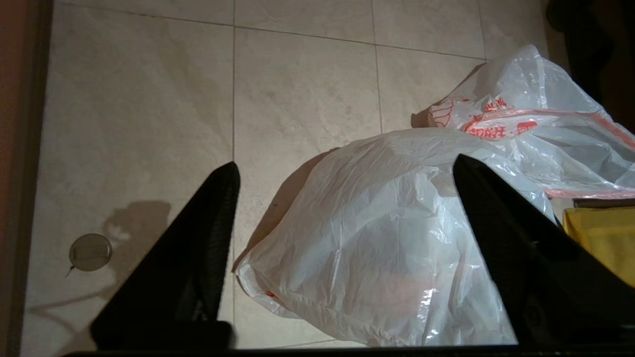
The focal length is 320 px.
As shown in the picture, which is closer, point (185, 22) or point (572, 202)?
point (185, 22)

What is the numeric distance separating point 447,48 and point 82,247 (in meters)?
0.857

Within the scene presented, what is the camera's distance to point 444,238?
32.9 centimetres

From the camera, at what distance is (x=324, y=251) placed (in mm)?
367

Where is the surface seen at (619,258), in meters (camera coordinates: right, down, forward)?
(0.633, 0.159, 0.671)

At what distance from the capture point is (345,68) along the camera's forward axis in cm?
70.1

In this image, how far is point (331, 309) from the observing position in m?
0.354

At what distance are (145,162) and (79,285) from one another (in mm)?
219

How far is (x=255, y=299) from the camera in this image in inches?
22.47

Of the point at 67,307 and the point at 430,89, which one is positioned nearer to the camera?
the point at 67,307

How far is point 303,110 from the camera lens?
25.93 inches

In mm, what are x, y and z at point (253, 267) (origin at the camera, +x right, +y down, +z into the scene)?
(-102, 139, 527)

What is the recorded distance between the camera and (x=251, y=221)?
0.593 m

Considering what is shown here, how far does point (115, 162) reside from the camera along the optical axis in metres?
0.553

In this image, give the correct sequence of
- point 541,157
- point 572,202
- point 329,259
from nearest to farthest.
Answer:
1. point 329,259
2. point 541,157
3. point 572,202

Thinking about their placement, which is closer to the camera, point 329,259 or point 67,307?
point 329,259

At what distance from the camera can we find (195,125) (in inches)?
23.62

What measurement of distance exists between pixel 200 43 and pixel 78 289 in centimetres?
48.1

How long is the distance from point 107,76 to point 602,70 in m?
1.161

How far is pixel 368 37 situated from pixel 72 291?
0.743 meters

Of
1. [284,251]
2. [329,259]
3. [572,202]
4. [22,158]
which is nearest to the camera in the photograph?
[329,259]

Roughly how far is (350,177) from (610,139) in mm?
533

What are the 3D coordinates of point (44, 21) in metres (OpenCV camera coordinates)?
(-0.458, -0.272, 0.547)
